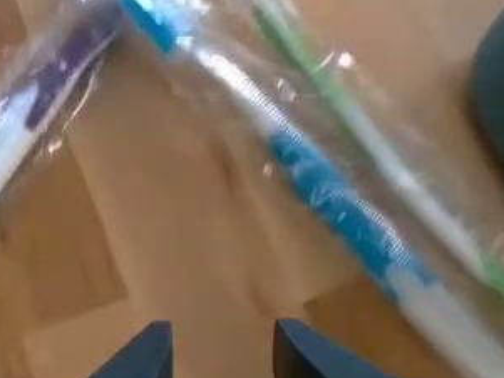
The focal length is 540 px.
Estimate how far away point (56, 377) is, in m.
0.14
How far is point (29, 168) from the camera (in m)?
0.15
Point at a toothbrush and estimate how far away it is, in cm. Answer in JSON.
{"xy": [464, 340], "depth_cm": 14.8}
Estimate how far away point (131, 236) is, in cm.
14.9
